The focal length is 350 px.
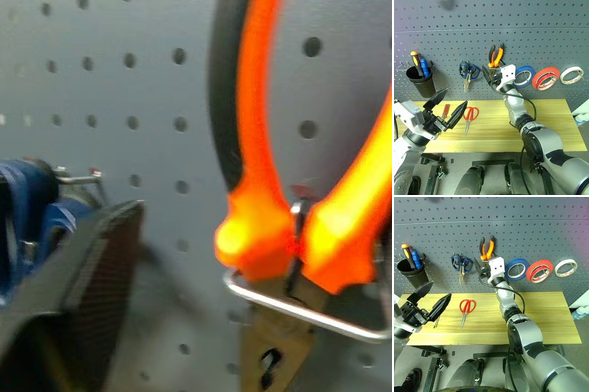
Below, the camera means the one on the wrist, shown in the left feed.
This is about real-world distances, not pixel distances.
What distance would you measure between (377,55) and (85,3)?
0.113 meters

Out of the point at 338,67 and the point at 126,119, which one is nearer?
the point at 338,67

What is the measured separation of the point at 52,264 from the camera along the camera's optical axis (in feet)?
0.232

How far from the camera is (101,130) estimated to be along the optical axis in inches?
5.96

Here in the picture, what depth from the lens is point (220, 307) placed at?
0.468ft

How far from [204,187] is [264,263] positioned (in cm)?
4.7

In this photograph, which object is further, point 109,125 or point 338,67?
point 109,125

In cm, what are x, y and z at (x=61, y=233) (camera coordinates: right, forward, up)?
(-5.4, 14.5, -1.5)

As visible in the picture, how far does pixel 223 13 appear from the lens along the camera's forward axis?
6.9 cm

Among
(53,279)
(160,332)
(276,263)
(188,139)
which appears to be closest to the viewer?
(53,279)

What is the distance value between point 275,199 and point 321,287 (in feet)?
0.105

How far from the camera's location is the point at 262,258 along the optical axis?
92 mm

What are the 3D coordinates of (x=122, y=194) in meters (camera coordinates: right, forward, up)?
(-0.031, 0.153, 0.000)

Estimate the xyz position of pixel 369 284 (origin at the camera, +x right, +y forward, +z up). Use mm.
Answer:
(53, 103, -27)

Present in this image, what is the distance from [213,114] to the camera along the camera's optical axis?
7.8 cm

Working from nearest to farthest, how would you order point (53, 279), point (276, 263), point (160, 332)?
point (53, 279) → point (276, 263) → point (160, 332)

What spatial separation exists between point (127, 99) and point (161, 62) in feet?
0.071

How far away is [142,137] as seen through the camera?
0.463ft

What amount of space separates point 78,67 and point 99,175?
0.151 feet

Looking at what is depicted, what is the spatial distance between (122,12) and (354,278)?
0.404ft

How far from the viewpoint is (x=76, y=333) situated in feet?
0.207

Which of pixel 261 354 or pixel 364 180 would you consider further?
pixel 261 354

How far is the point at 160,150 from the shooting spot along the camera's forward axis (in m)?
0.138
